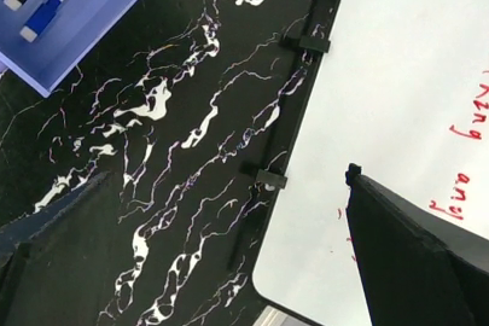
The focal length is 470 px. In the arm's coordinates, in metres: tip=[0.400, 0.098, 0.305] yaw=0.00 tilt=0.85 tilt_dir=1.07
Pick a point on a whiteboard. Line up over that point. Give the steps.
Whiteboard: at (432, 4)
Where the gripper would land: (69, 99)
Error right in the image ≈ 0.325 m
Error up in the image ≈ 0.085 m
Image right, in the arm's axes = (cos(yaw), sin(yaw)) = (cos(0.00), sin(0.00)) = (1.000, 0.000)
Image up, in the arm's axes = (-sin(yaw), cos(yaw)) = (0.000, 1.000)
Move = error right × image right + error up × image up = 0.325 × (1.000, 0.000) + 0.085 × (0.000, 1.000) = (0.325, 0.085) m
New position = tip + move = (0.400, 0.098) + (0.325, 0.085) = (0.725, 0.183) m
Distance to move = √(0.325² + 0.085²) = 0.336 m
Already lined up (within 0.02 m)? 0.336 ≥ 0.02, so no
